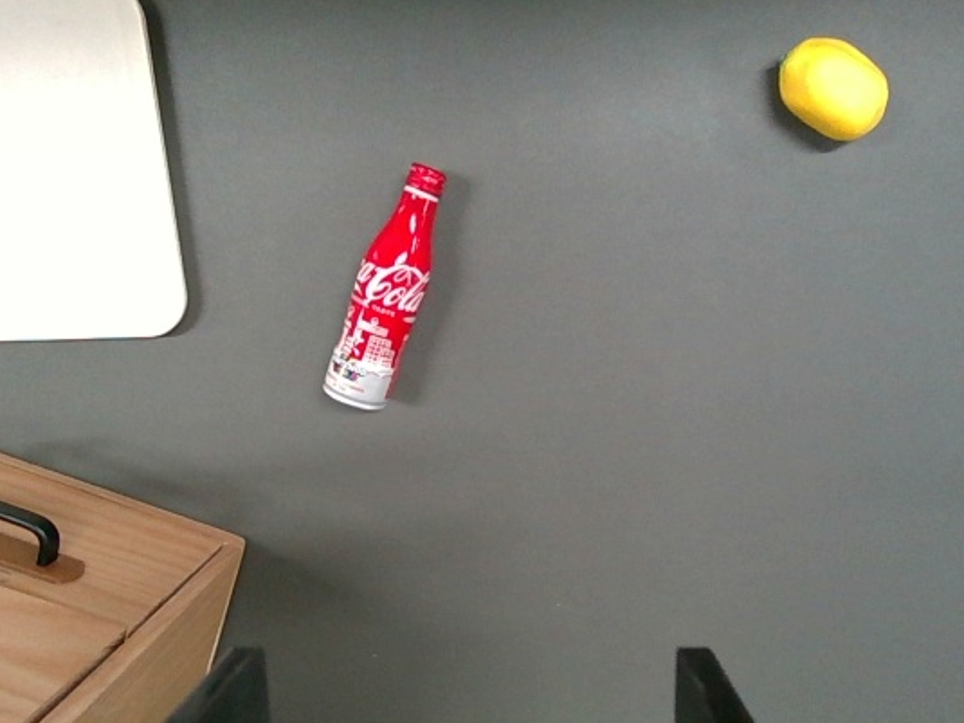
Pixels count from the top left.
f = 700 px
1. Would the bottle at (393, 278) go between two walls 22 millimetres apart?
no
2. how far away is the bottle at (393, 278) from the camera in this shot
[mm] Just the number.
508
3. Looking at this picture, how long is the bottle at (393, 278)? [mm] Just the number.
185
